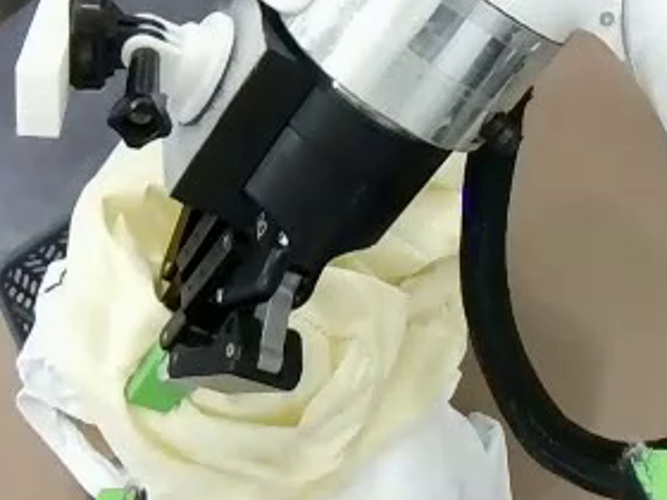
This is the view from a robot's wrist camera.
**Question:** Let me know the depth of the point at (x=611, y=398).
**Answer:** 66.0 cm

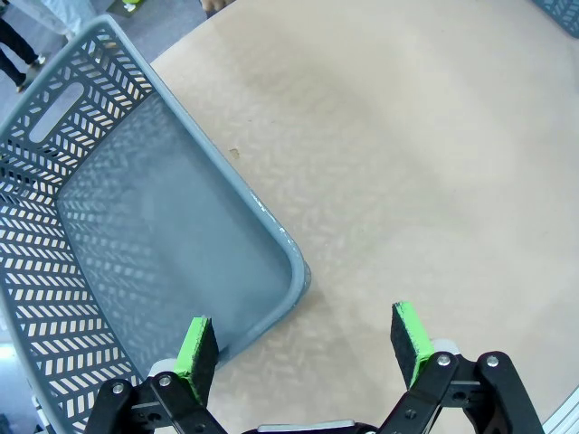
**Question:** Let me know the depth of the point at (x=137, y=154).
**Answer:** 32.7 cm

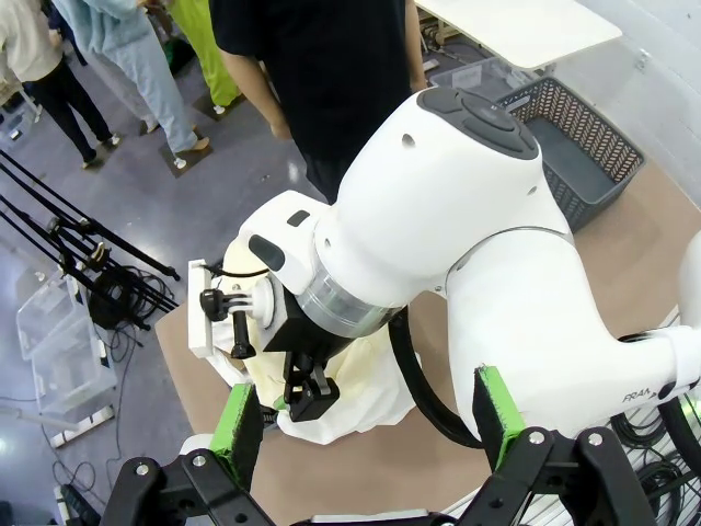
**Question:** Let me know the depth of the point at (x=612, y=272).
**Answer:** 66.1 cm

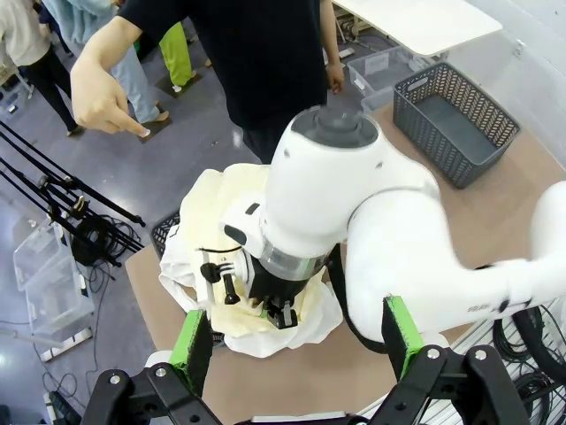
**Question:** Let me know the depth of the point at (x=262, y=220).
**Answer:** 32.2 cm

